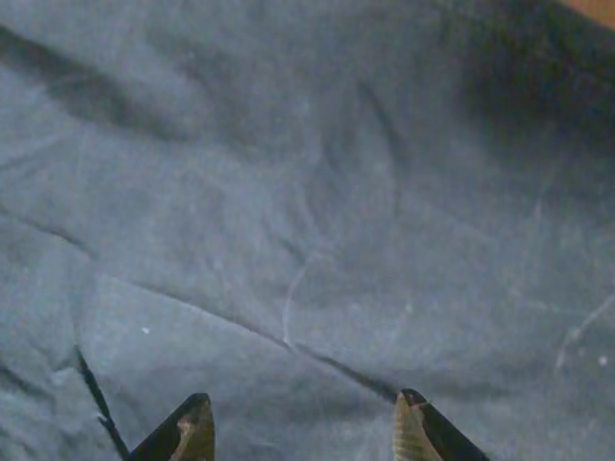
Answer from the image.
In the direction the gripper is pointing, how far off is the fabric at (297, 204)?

9.5 cm

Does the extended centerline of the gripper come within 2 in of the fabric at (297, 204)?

Yes

